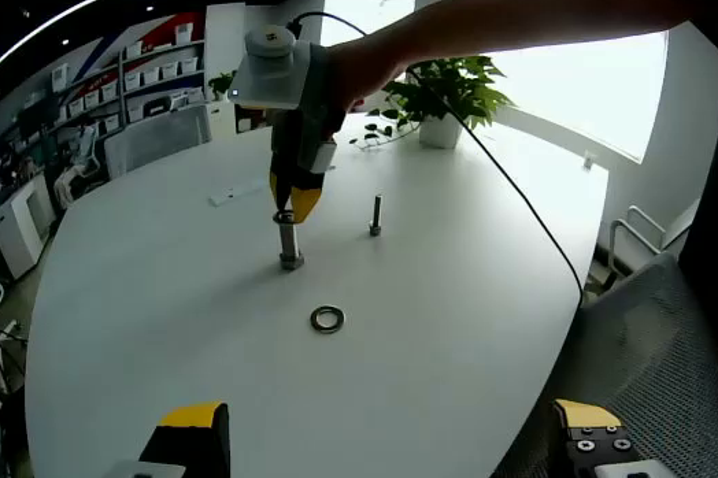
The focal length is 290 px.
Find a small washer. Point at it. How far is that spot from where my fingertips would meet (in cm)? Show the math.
Where the fingertips would meet: pixel (389, 418), depth ≈ 11.6 cm
Small washer: pixel (317, 323), depth ≈ 27.9 cm
Ahead = object depth - fingertip depth = 27.9 - 11.6 = 16.3 cm
Right of the fingertips ≈ -6.7 cm
Down from the fingertips ≈ -1.8 cm
Total distance = √(ahead² + right² + down²) = √(16.3² + (-6.7)² + (-1.8)²) = 17.7 cm
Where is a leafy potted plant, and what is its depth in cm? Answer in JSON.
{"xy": [461, 82], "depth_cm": 70.2}
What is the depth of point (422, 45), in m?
0.198
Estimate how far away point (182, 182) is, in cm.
54.7
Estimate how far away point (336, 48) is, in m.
0.198
